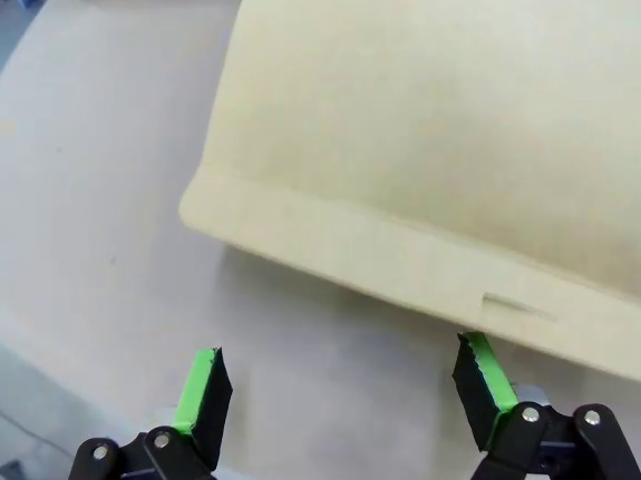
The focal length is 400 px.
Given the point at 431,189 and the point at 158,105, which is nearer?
the point at 431,189

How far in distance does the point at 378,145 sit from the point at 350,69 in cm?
3.0

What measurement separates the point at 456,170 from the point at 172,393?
0.556 feet

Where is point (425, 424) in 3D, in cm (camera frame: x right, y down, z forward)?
(4.8, 8.4, 16.7)

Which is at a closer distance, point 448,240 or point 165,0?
point 448,240

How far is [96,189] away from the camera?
0.746 feet

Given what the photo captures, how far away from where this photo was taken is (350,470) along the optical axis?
0.167 m

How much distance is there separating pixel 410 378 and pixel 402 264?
7.3cm

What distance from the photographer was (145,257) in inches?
8.29

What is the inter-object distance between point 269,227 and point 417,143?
58 millimetres

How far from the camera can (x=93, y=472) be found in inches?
2.88

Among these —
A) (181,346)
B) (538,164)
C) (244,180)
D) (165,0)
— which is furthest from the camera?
(165,0)

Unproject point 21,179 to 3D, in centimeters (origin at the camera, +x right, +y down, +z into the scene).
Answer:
(-22.7, -4.7, 24.6)

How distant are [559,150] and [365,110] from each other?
0.223ft

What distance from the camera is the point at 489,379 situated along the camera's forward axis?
0.107m

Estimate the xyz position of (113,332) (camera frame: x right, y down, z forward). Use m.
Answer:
(-0.118, 0.052, 0.205)

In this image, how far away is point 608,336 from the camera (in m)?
0.106

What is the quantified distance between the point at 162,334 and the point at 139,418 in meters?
0.049

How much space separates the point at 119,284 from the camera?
0.209 metres

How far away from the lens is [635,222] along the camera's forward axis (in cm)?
10.6

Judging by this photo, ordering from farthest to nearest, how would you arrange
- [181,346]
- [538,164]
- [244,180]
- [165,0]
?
[165,0], [181,346], [244,180], [538,164]

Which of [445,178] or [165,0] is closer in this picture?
[445,178]

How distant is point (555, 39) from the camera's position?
0.391ft
